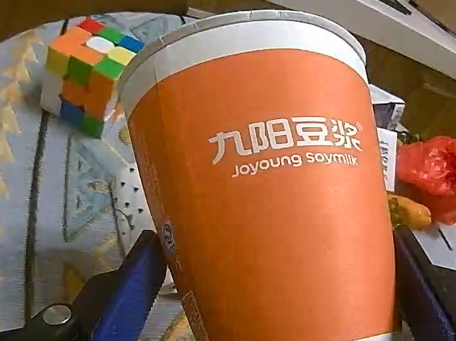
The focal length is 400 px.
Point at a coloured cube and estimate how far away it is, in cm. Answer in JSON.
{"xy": [86, 59], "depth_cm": 23.4}
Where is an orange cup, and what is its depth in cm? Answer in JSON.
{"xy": [251, 114], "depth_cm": 9.6}
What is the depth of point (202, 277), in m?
0.092
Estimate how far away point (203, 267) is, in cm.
9.2
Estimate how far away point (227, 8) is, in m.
0.479
